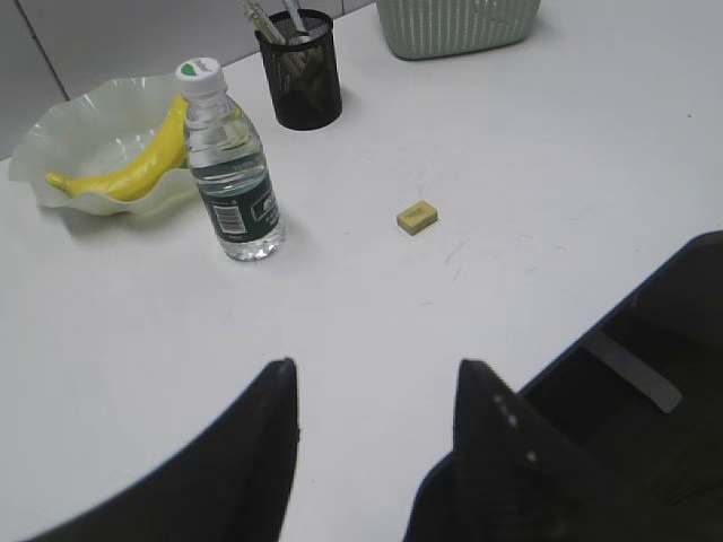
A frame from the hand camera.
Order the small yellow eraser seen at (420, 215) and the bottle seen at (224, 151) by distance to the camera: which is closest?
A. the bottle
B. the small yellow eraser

A

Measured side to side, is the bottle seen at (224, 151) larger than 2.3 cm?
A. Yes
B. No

A

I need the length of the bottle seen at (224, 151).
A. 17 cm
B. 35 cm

A

